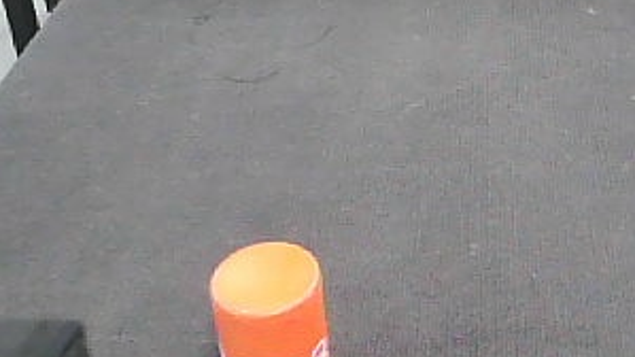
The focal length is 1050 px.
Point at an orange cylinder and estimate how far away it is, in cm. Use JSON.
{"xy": [268, 285], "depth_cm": 43.1}
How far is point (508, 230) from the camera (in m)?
0.577
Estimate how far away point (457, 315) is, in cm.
52.4
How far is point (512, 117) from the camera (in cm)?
66.6
